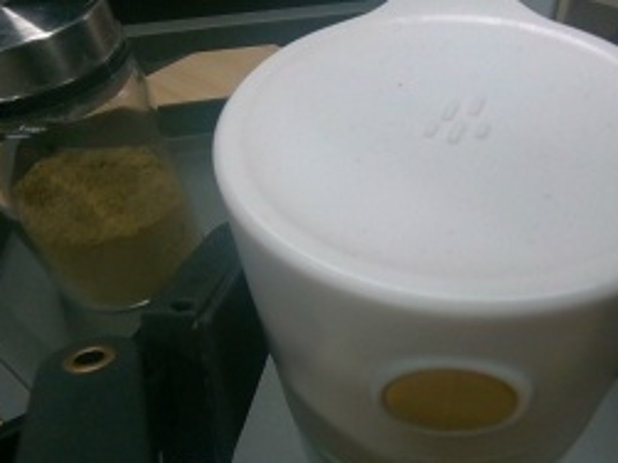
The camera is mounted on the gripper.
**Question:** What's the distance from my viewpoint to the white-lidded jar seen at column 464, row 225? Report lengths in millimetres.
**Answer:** 49 mm

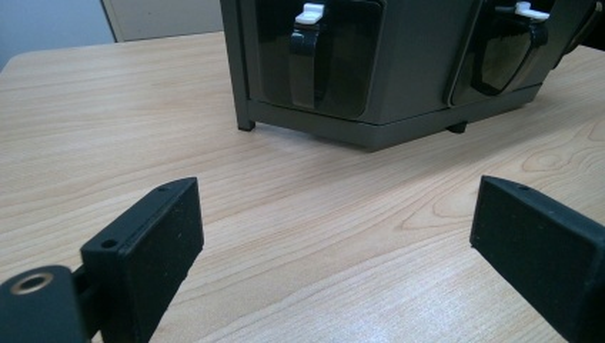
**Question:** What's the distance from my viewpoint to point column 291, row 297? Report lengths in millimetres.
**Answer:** 156 mm

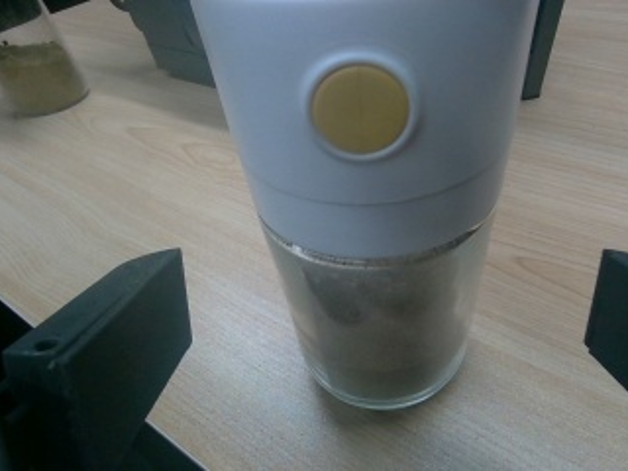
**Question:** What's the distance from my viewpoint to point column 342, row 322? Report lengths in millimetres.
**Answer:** 104 mm

